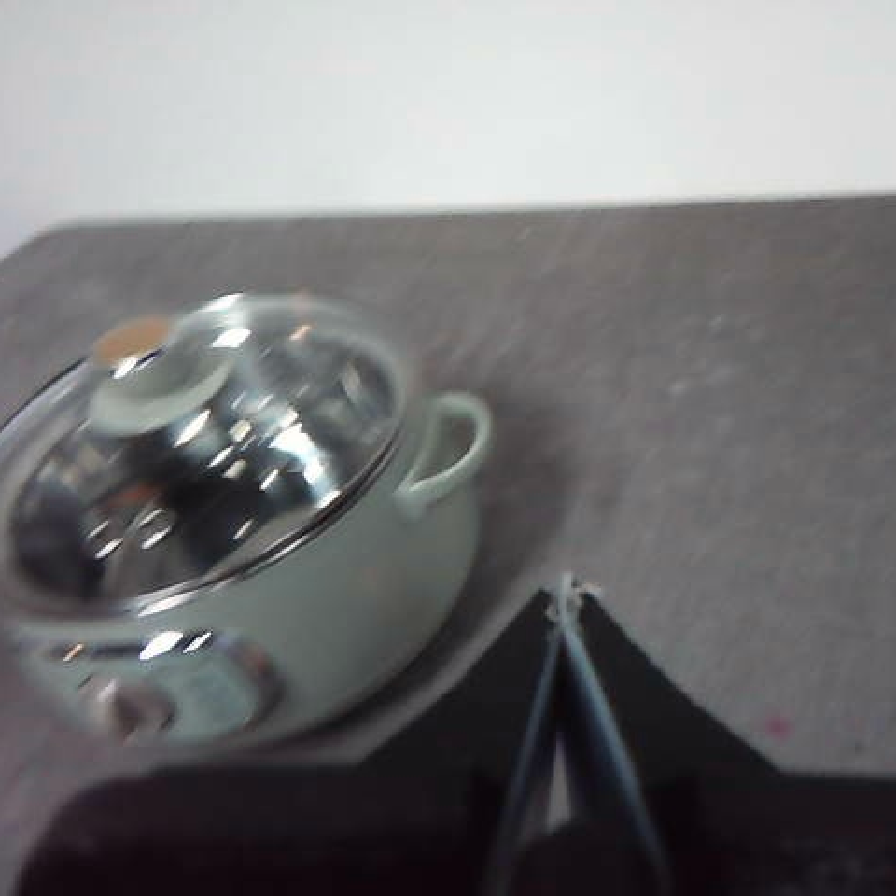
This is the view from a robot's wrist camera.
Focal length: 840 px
What's the lateral misalignment of the knob located at <127, 708> relative to the jaws? Give it in inches. Answer in JSON. Count right as positive.
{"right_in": -8}
Would moving the gripper 20 in in its pointing direction leave it still before the knob located at <127, 708>? Answer in JSON.
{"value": false}
Is the pot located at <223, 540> left or right of the gripper, and by how much? Give it in inches. Answer in JSON. Positive means right.
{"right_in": -8}
left or right of the gripper, the lid? Answer in JSON.
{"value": "left"}
31 in forward along the gripper axis — would that still leave it short of the lid? Answer in JSON.
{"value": false}
